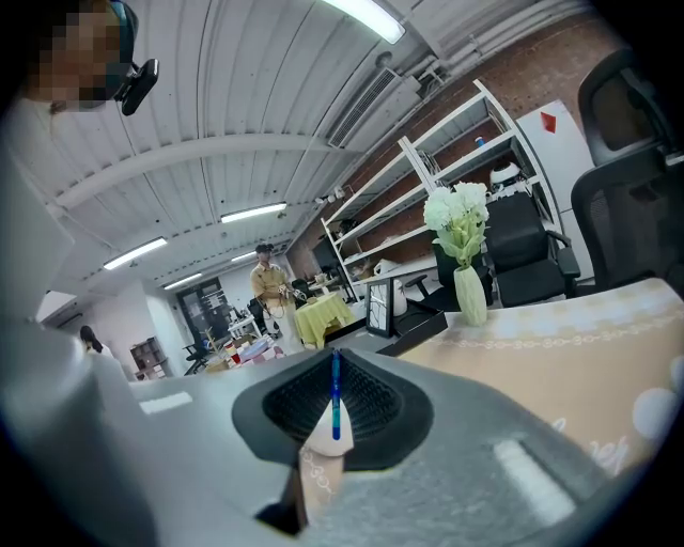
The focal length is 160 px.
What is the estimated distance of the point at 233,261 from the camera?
4645 millimetres

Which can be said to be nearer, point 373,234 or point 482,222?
point 482,222

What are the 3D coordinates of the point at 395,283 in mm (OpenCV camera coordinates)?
(151, 35, 429)

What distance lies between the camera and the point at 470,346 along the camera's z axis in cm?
23.0

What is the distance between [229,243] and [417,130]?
16.155ft

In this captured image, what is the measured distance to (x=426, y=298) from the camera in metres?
1.303

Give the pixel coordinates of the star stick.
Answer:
(337, 399)

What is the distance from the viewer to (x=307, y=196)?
143.86 inches

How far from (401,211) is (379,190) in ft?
1.566

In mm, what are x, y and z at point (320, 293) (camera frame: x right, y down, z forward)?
(-601, 653, 4623)

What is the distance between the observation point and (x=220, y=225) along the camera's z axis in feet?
9.797

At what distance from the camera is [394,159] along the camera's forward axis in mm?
1601

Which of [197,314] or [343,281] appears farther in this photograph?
[197,314]

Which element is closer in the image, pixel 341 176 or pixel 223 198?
pixel 223 198

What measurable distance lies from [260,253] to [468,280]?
2.104 m

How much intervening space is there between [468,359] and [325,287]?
186.8 cm

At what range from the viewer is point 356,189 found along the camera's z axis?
9.515ft

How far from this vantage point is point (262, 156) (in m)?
1.911
